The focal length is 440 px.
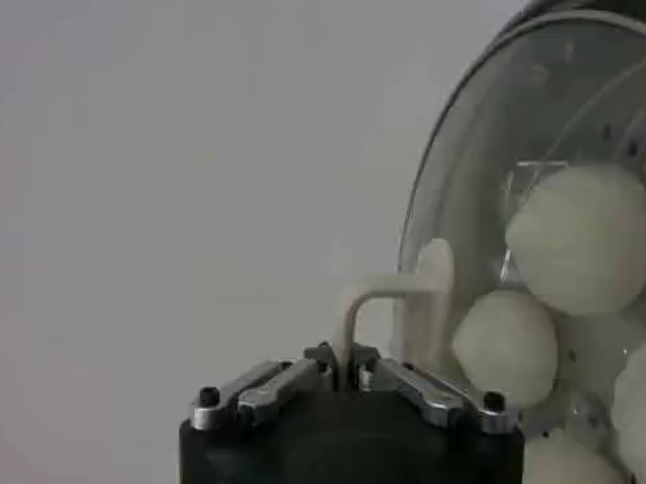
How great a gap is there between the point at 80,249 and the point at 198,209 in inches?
5.37

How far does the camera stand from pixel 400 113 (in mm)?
483

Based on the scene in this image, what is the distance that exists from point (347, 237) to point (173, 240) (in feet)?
0.648

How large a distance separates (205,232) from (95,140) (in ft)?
0.490

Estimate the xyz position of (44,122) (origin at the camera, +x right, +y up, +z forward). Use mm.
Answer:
(-291, 124, 446)

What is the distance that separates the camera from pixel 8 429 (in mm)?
505

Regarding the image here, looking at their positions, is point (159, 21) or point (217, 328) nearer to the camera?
point (159, 21)

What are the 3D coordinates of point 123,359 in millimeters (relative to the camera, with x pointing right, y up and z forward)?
(-234, -138, 504)

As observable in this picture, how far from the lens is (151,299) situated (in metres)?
0.493

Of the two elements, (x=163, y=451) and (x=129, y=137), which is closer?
(x=129, y=137)

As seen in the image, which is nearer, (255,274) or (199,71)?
(199,71)

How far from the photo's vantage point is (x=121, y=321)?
1.622 feet

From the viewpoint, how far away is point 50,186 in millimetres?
458

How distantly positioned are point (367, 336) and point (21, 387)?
0.413 metres

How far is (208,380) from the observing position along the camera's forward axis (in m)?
0.519

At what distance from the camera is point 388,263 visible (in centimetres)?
51.8

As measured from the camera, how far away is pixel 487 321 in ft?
0.862

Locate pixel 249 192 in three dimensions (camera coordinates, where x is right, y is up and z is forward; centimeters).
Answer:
(-8.2, 5.5, 48.1)

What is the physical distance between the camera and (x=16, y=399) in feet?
1.639

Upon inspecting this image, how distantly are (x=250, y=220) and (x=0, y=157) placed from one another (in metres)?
0.268

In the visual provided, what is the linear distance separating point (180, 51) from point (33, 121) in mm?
170
